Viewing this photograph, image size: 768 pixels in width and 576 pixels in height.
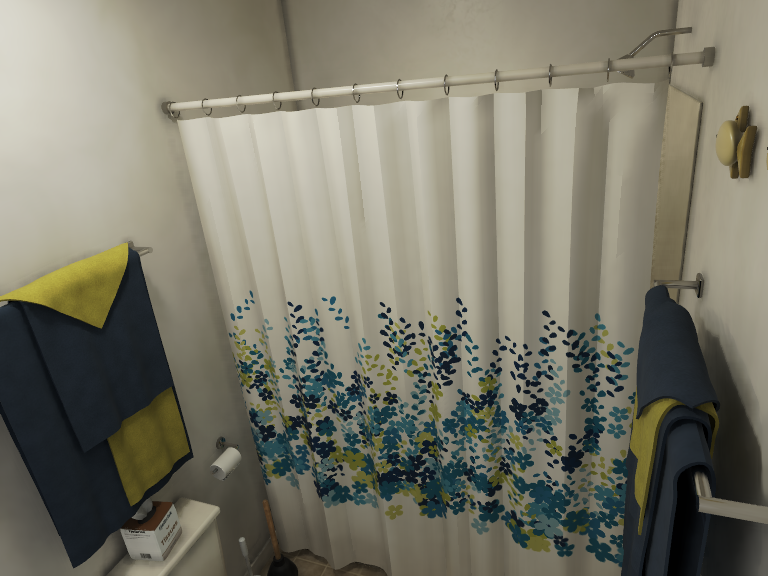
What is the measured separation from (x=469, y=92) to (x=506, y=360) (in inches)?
44.55

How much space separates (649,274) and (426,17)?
135.9 cm

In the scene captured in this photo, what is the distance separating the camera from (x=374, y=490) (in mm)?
2052

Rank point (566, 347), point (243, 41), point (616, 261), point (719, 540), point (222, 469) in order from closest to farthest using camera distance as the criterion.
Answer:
point (719, 540) < point (616, 261) < point (566, 347) < point (222, 469) < point (243, 41)

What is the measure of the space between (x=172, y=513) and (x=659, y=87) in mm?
1771

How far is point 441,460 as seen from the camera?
184.1 centimetres

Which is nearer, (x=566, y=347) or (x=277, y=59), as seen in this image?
(x=566, y=347)

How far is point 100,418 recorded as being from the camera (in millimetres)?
1388

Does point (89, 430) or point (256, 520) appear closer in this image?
point (89, 430)

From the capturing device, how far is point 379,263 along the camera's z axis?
1.636 m

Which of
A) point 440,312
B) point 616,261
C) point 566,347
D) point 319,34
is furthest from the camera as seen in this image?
point 319,34

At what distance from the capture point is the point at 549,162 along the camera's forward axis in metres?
1.338

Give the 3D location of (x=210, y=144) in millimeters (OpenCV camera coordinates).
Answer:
(-554, -458, 1687)

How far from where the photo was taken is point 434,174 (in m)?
1.440

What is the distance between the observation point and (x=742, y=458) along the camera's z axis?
0.773 metres

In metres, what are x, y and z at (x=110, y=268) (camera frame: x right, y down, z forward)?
(-0.722, -0.051, 1.395)

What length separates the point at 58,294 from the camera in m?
1.261

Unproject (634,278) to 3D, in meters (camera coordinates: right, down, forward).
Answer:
(0.646, -0.025, 1.364)

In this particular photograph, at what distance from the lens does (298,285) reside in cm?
176.8

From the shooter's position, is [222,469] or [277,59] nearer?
[222,469]

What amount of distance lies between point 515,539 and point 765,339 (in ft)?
4.711

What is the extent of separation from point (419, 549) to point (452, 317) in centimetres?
104.1

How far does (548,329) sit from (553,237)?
27.8 centimetres
